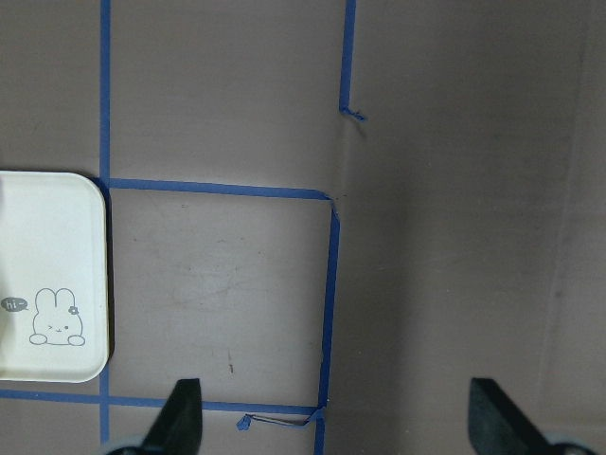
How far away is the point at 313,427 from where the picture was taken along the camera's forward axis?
489 millimetres

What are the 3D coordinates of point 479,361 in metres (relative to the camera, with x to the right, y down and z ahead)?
(0.189, 0.148, 0.480)

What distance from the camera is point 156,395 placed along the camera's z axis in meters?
0.48

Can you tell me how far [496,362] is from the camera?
481 millimetres

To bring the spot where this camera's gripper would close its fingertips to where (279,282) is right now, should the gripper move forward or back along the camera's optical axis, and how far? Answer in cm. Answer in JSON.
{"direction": "forward", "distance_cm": 30.5}

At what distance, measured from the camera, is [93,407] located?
483mm

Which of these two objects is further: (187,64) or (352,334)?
(352,334)

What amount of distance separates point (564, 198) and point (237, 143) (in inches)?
13.57

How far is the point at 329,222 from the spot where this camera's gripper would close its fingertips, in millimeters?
303

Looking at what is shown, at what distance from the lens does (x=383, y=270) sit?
464 mm

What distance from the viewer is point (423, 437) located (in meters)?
0.49

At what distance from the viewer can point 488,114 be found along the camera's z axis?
44.3cm

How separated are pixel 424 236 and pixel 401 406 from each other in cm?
19.2

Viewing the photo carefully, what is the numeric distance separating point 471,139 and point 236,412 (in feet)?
1.27

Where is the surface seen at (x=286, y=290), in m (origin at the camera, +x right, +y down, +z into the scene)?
(-0.022, 0.068, 0.467)

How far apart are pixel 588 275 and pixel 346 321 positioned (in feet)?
0.87

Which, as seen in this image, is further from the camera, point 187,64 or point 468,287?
point 468,287

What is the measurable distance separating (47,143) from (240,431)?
36.8 cm

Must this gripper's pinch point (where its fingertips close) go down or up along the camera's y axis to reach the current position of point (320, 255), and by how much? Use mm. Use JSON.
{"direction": "up", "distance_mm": 28}

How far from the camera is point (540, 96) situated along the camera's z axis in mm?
441

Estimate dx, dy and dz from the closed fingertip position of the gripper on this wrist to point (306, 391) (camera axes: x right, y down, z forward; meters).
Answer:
(-0.013, 0.122, 0.323)

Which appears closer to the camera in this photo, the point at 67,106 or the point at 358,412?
the point at 67,106

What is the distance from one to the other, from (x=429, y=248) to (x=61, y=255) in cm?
38.7

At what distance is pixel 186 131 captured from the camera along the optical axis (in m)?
0.44

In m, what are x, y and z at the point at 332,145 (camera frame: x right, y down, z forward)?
(0.026, -0.083, 0.445)
